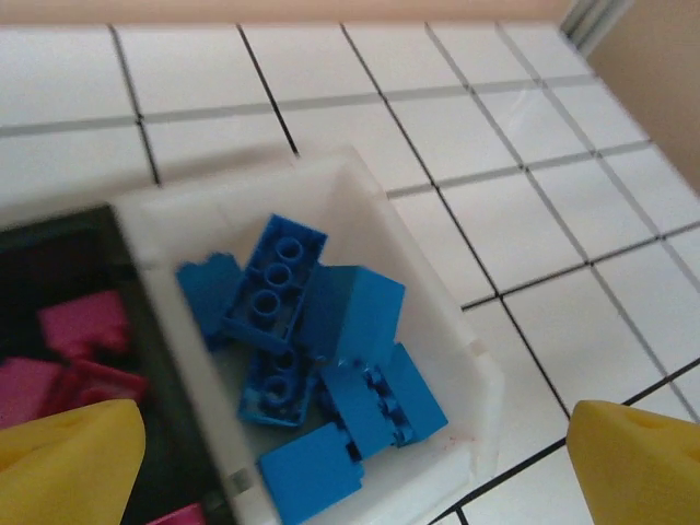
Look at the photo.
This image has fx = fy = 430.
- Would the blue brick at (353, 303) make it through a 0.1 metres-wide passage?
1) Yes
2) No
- 1
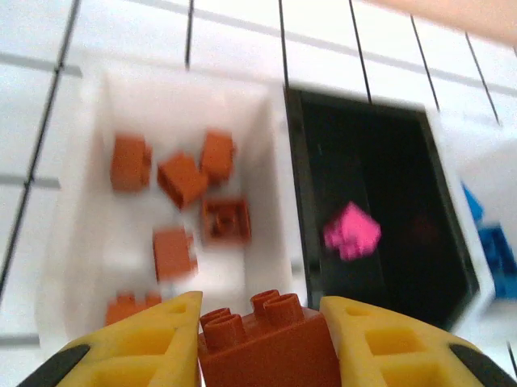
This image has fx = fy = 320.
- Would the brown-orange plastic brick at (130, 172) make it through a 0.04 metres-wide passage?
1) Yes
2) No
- 1
